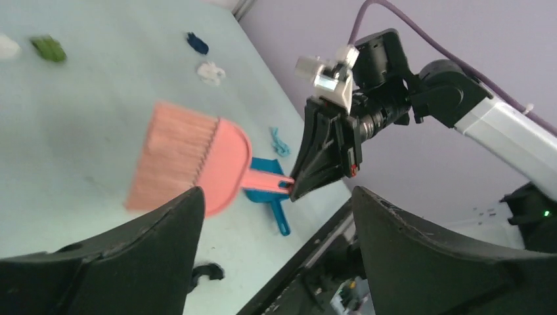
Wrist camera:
(1) Q: lateral offset of the blue dustpan from the end effector's fingertips. [cm] Answer in JSON. Positive means right.
Solution: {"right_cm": -2.2}
(2) Which direction and how far sideways to align the fingertips with the pink brush (cm)? Answer in JSON. Use signs: + is right.
Solution: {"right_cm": -7.9}
(3) How far forward until the jaws are level with the pink brush (cm)? Answer in JSON.
Solution: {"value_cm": 9.5}
(4) I'd like the distance from the camera to the blue dustpan. [cm] Answer in JSON.
Solution: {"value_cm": 55.5}
